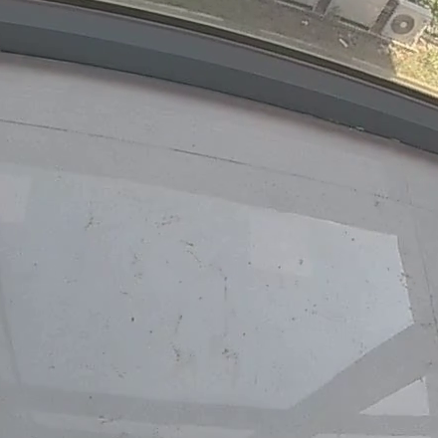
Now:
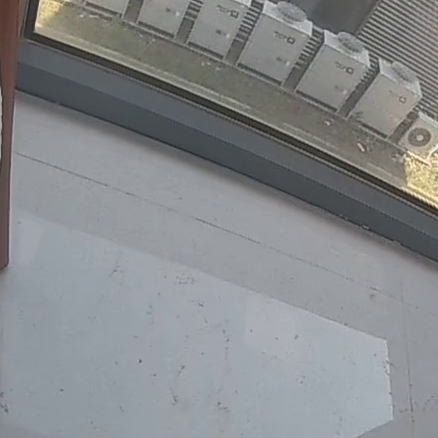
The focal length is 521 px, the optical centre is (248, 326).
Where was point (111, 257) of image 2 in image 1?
[84, 210]
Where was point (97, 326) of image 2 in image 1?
[79, 289]
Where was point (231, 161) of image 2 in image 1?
[200, 80]
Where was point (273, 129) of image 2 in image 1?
[240, 38]
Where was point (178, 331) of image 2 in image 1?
[169, 279]
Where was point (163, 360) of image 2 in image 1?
[158, 314]
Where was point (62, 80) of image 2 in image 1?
out of view
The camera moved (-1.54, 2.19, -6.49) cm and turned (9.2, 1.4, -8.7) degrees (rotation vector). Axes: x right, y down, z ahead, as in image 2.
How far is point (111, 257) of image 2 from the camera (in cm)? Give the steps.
In image 1: (84, 210)
Lens distortion: too large to triangulate
Depth ≈ 71.0 cm
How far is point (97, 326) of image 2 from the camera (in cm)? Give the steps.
In image 1: (79, 289)
Lens distortion: too large to triangulate
Depth ≈ 65.0 cm
